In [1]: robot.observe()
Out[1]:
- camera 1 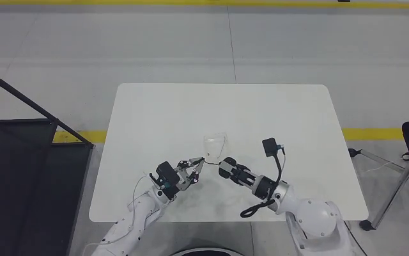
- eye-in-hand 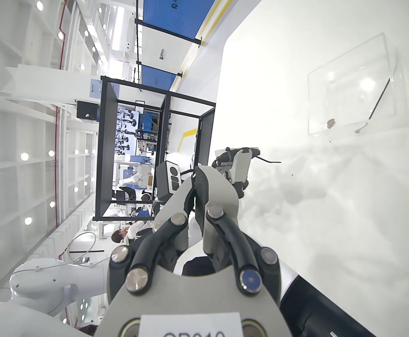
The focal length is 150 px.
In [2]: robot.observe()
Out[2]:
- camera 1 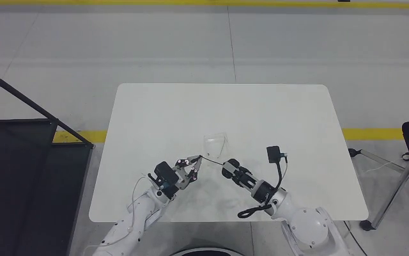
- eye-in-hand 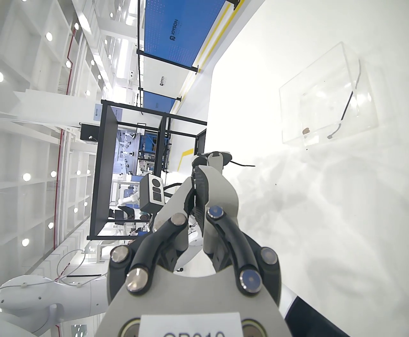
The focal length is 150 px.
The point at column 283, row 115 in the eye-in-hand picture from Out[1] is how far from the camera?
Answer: 0.30 m.
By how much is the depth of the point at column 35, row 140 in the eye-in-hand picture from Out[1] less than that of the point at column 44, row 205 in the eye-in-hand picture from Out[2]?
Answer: 0.47 m.
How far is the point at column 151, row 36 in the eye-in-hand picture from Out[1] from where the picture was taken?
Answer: 2.52 m.
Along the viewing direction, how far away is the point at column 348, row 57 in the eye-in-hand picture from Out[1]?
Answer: 0.19 m.
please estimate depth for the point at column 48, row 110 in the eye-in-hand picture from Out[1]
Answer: 3.22 m.
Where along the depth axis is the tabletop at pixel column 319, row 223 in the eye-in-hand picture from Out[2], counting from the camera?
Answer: 0.20 m.
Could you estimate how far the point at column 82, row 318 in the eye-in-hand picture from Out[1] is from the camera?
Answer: 3.99 m.
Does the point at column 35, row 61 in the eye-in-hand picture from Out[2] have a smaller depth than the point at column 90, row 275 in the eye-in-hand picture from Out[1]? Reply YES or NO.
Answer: NO.
